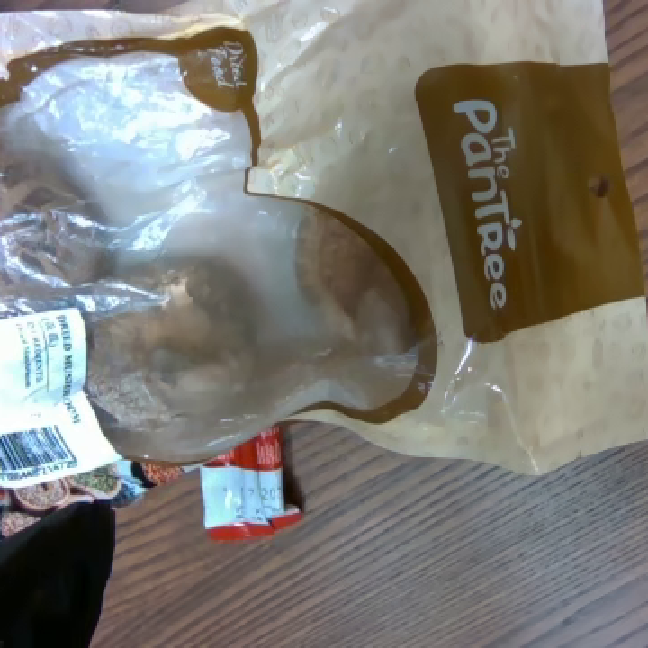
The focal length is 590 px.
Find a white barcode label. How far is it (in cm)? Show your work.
Pixel: (11, 359)
Edge pixels: (7, 318), (49, 478)
Span in the image = √((49 − 7)² + (478 − 318)²) = 165 px
Actual span ≈ 4.6 cm
Distance from the camera = focal length × actual span / span in the image = 590 × 4.6 / 165 = 16.4 cm
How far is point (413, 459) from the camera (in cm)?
21.2
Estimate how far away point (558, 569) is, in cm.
23.0
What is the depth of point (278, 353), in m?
0.16
